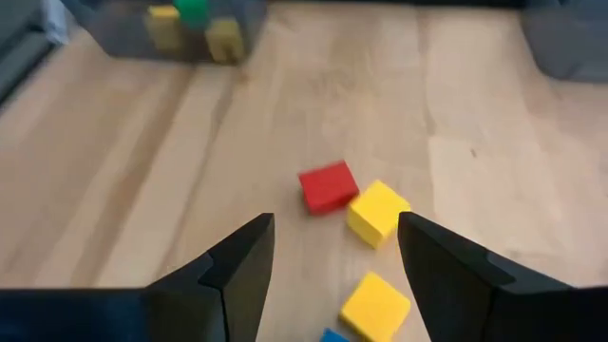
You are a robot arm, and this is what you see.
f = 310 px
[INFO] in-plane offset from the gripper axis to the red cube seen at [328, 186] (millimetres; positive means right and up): (6, -32)
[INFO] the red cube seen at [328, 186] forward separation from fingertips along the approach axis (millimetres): 109
